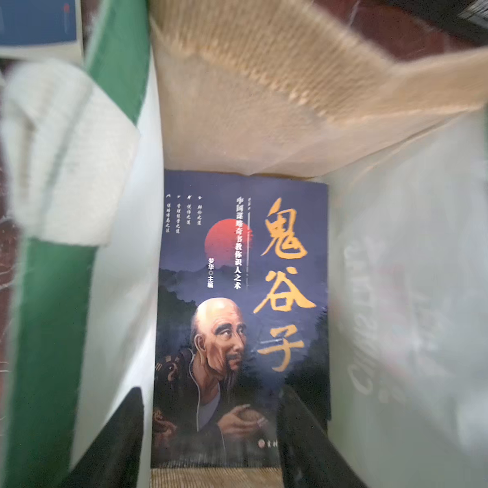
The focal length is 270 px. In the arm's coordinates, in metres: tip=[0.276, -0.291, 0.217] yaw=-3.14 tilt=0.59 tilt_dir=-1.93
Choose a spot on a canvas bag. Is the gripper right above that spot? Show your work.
Canvas bag: pixel (282, 95)
Going straight down, the gripper lands at: (174, 326)
Gap right in the image ≈ 0.027 m
Gap up in the image ≈ 0.103 m
Image right, in the arm's axes = (cos(yaw), sin(yaw)) = (cos(-3.14), sin(-3.14)) = (-1.000, -0.002)
Image up, in the arm's axes = (-sin(yaw), cos(yaw)) = (0.002, -1.000)
Move = gap right × image right + gap up × image up = 0.027 × (-1.000, -0.002) + 0.103 × (0.002, -1.000) = (-0.027, -0.103) m
New position = tip + move = (0.276, -0.291) + (-0.027, -0.103) = (0.249, -0.394) m
Distance to move = √((-0.027)² + (-0.103)²) = 0.106 m
Lined up (within 0.02 m)? 0.106 ≥ 0.02, so no
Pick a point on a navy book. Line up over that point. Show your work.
Navy book: pixel (241, 316)
Going straight down, the gripper lands at: (174, 326)
Gap right in the image ≈ 0.051 m
Gap up in the image ≈ 0.007 m
Image right, in the arm's axes = (cos(yaw), sin(yaw)) = (cos(-3.14), sin(-3.14)) = (-1.000, -0.002)
Image up, in the arm's axes = (-sin(yaw), cos(yaw)) = (0.002, -1.000)
Move = gap right × image right + gap up × image up = 0.051 × (-1.000, -0.002) + 0.007 × (0.002, -1.000) = (-0.051, -0.007) m
New position = tip + move = (0.276, -0.291) + (-0.051, -0.007) = (0.225, -0.298) m
Distance to move = √((-0.051)² + (-0.007)²) = 0.051 m
Lined up before the move (within 0.02 m)? 0.051 ≥ 0.02, so no
